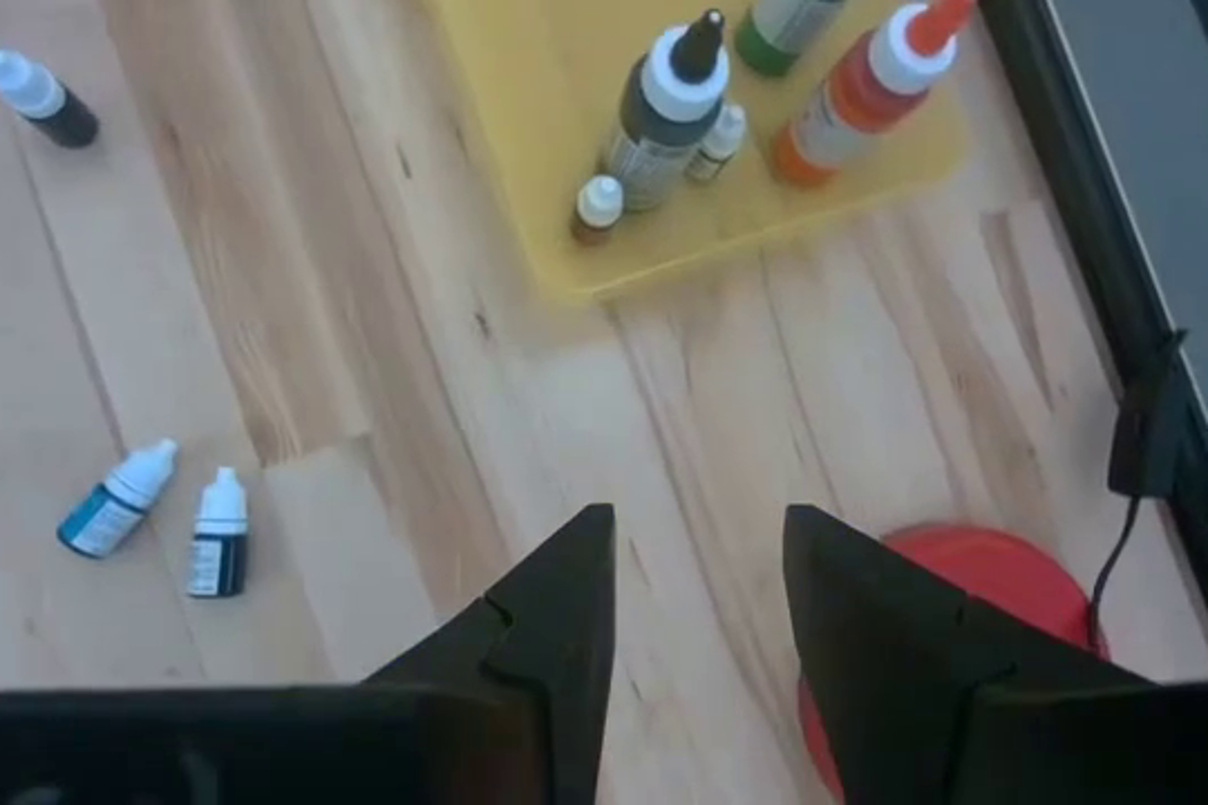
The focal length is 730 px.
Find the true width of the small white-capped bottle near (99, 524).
0.019 m.
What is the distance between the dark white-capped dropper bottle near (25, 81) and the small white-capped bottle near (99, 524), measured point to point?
0.157 m.
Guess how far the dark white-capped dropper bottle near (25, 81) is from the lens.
0.249 m.
